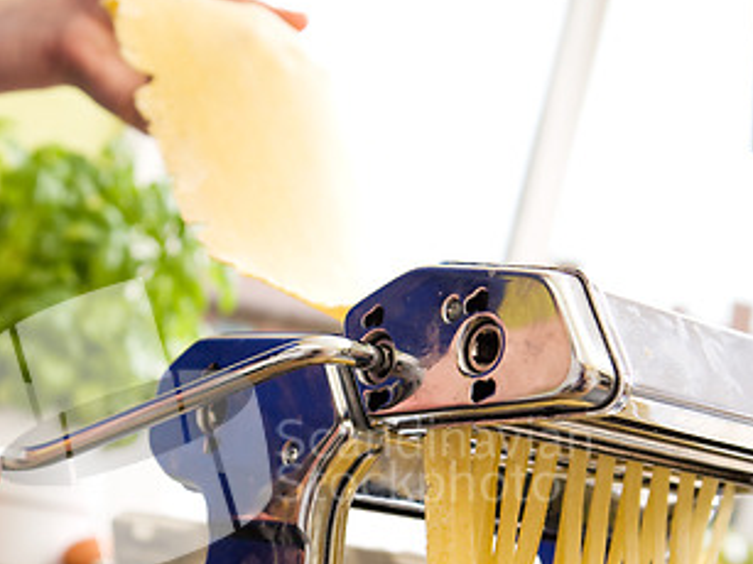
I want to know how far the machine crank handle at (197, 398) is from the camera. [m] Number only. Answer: 0.624
